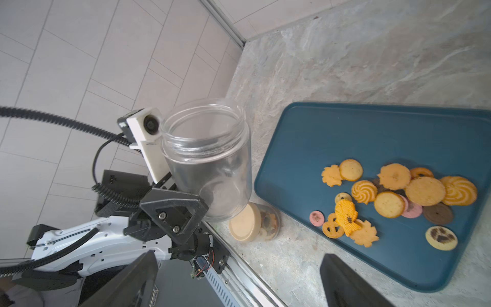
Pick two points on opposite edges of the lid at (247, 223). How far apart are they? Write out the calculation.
Real size ≈ 8.3 cm
Opposite edges: (234, 237), (259, 212)
Apparent size = √((259 - 234)² + (237 - 212)²) = 35 px
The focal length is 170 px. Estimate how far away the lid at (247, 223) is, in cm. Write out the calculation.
Distance from the camera = focal length × real size / apparent size = 170 × 8.3 / 35 = 40.3 cm
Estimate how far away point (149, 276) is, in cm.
8.6
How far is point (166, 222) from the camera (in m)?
0.191
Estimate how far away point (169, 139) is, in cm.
15.1
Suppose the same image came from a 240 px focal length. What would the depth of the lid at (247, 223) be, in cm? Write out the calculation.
Distance from the camera = focal length × real size / apparent size = 240 × 8.3 / 35 = 56.9 cm
